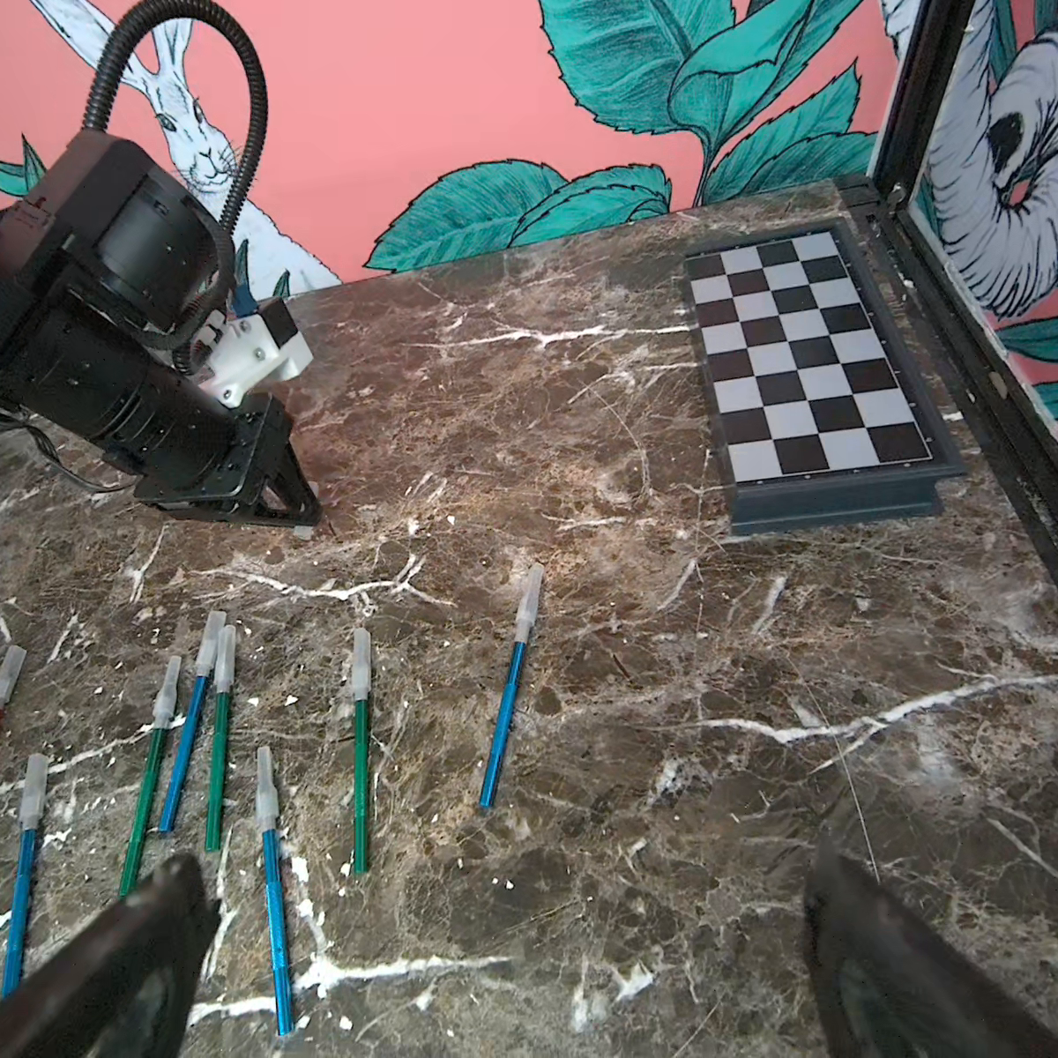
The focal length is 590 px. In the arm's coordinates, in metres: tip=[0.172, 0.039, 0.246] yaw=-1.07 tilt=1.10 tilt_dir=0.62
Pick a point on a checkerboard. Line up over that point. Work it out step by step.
Checkerboard: at (806, 366)
Where the gripper would land: (607, 962)
Offset right in the image ≈ 0.168 m
Offset up in the image ≈ 0.317 m
Image right, in the arm's axes = (cos(yaw), sin(yaw)) = (cos(-1.07), sin(-1.07)) = (0.480, -0.877)
Image up, in the arm's axes = (-sin(yaw), cos(yaw)) = (0.877, 0.480)
Move = offset right × image right + offset up × image up = 0.168 × (0.480, -0.877) + 0.317 × (0.877, 0.480) = (0.359, 0.005) m
Target = tip + move = (0.172, 0.039) + (0.359, 0.005) = (0.531, 0.044) m
Length of the move = √(0.359² + 0.005²) = 0.359 m
Lined up before the move (within 0.02 m)? 0.359 ≥ 0.02, so no
